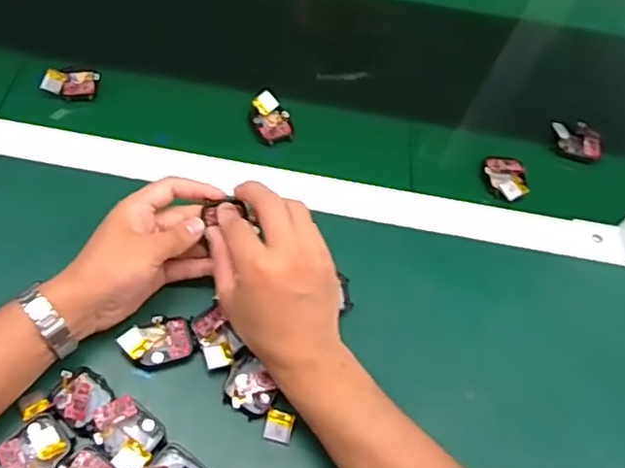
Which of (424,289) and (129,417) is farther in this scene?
(424,289)

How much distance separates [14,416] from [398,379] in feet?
1.06

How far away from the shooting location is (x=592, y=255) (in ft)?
1.92

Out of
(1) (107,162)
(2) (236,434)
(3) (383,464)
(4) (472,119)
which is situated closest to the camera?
(3) (383,464)

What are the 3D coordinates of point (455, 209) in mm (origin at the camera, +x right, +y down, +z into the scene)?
(128, -23, 583)

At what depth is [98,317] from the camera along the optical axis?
1.395 ft

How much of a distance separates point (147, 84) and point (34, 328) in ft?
0.96

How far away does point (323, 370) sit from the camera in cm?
41.6

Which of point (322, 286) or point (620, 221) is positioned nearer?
point (322, 286)

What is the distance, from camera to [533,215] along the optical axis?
1.939 ft

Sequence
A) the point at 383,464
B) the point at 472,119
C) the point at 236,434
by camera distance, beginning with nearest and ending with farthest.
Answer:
the point at 383,464, the point at 236,434, the point at 472,119

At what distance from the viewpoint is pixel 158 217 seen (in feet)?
1.52

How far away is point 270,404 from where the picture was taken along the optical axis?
44.3 centimetres

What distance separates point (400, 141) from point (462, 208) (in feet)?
0.31

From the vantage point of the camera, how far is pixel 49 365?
0.41 m

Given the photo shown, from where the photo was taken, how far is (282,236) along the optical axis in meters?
0.41

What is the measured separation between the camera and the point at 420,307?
0.57 m

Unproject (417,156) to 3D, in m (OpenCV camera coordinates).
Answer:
(0.101, -0.076, 0.619)

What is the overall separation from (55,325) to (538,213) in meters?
0.44

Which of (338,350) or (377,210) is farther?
(377,210)

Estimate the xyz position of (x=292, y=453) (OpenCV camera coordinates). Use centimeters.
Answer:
(-1.6, 15.8, 43.8)

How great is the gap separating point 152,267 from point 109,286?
33 millimetres

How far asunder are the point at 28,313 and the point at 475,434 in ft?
1.28
